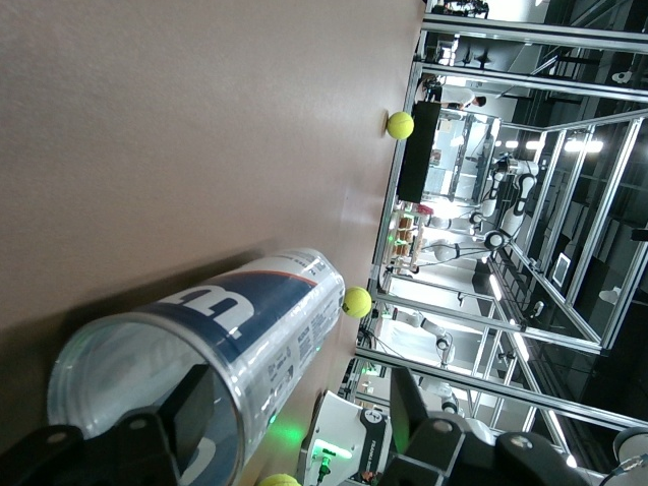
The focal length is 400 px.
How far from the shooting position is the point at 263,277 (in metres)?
0.208

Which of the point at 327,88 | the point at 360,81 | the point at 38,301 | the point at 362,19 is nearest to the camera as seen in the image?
the point at 38,301

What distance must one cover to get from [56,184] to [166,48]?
0.242ft

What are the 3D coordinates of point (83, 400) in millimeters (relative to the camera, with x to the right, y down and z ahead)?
(-92, 60, 149)

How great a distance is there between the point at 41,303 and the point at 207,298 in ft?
0.183

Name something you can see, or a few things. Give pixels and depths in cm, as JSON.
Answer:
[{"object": "can", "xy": [252, 315], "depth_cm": 16.6}]

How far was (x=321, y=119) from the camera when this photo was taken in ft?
1.332

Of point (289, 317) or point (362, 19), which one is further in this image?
point (362, 19)

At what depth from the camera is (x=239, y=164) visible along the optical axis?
24.7cm

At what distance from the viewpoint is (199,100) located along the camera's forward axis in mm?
191

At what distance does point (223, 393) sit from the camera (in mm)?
156

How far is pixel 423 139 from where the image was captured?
192.7cm

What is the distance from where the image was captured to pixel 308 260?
0.270 m

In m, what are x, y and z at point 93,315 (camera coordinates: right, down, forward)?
(-0.089, 0.028, 0.152)

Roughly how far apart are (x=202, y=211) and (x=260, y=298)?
6.6cm

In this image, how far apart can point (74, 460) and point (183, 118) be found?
13.9 centimetres

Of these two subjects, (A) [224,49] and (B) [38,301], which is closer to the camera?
(B) [38,301]

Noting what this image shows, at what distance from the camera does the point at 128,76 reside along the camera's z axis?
0.474ft
